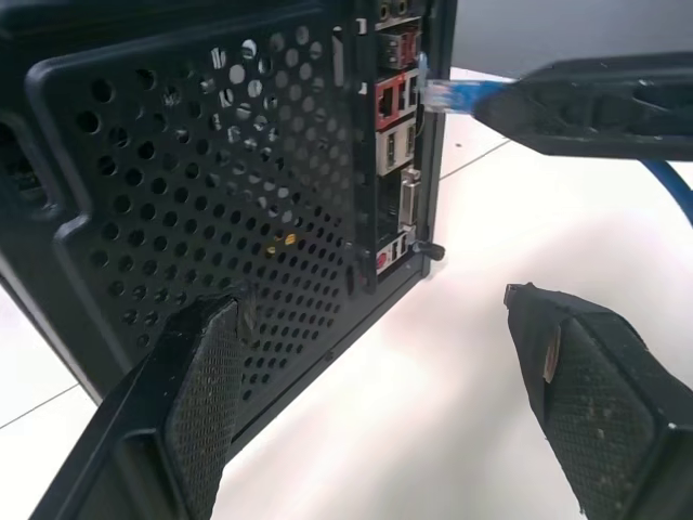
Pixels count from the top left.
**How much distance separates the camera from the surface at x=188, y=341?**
0.07 m

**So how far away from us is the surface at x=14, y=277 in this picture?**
0.09 m

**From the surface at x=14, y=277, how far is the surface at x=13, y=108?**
0.04 m

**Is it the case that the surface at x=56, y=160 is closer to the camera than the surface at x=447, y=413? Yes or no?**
yes

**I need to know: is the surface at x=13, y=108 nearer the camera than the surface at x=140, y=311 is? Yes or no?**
yes

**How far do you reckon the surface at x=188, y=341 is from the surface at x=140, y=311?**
0.06 m

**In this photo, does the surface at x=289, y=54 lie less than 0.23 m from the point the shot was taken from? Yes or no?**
yes

